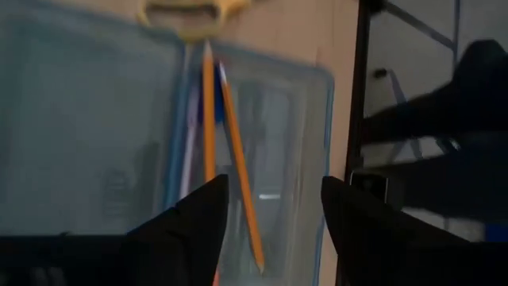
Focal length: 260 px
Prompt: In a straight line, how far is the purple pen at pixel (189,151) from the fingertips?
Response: about 123 mm

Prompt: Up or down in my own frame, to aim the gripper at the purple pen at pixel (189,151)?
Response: down

